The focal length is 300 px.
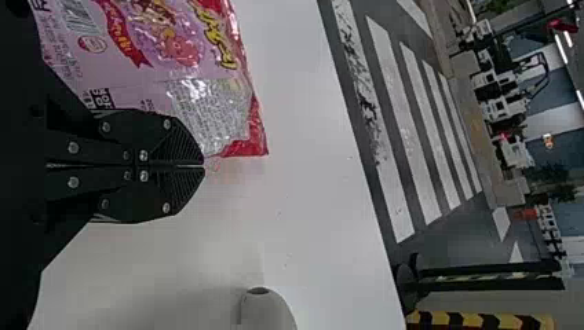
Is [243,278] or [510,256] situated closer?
[243,278]

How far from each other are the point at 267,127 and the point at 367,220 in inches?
9.37

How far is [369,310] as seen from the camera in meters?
0.430

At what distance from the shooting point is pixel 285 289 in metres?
0.324

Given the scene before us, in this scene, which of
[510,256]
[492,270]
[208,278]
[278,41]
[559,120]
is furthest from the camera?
[559,120]

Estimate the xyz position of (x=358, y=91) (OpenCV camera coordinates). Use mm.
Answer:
(514, -600, 2476)

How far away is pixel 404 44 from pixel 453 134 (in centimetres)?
178.4

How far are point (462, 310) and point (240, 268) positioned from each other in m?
2.177

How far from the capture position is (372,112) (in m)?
2.574

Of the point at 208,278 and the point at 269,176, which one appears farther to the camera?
the point at 269,176

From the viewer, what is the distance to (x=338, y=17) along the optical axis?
257.7 centimetres

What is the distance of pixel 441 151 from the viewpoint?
393.8 cm

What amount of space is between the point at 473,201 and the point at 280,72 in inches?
197.26

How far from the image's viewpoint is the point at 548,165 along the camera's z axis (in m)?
11.127

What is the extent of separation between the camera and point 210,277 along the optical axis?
0.866 ft

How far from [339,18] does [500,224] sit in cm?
556.4

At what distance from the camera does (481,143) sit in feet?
20.558

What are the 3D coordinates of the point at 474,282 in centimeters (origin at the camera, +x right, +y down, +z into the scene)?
(108.0, 72.4, 180.2)

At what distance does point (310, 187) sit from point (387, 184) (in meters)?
2.127

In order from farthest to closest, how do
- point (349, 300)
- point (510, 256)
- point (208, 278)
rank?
point (510, 256) > point (349, 300) > point (208, 278)

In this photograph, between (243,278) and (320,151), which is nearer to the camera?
(243,278)

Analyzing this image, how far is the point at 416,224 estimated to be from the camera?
2.645 meters

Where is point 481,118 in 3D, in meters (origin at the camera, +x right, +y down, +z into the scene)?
(4.346, -1.058, 6.993)
